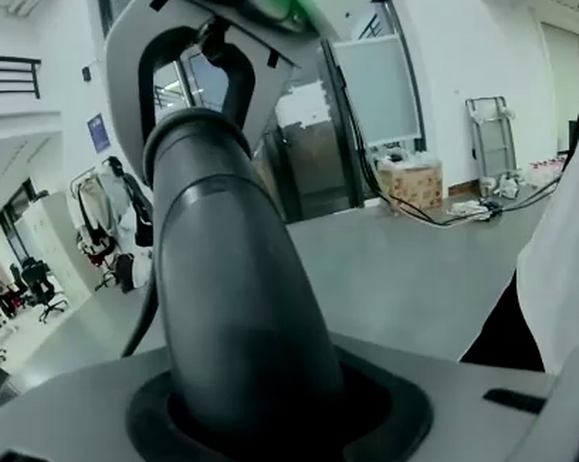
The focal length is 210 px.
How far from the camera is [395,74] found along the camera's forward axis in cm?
205.8

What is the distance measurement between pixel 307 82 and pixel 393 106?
1.06 m

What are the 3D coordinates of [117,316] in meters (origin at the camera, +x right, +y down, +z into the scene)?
(-1.755, 0.894, 1.754)

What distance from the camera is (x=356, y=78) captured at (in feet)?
6.92

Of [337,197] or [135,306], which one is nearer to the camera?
[135,306]

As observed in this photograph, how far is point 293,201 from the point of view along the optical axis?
2.72 metres

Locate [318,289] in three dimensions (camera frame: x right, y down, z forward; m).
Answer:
(0.220, 0.444, 1.589)

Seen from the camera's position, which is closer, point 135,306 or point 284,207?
point 135,306

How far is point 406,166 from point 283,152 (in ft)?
4.54

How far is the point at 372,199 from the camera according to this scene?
8.741 feet

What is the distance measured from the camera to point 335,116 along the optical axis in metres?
2.31

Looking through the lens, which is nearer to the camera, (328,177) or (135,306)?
(135,306)

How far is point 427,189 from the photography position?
208.6 centimetres

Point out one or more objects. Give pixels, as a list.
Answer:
- dark vacuum hose (232, 292)

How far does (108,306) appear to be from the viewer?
196.8 cm

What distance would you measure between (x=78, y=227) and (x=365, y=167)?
3.84m

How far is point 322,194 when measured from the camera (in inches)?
106.46

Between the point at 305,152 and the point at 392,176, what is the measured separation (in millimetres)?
1028
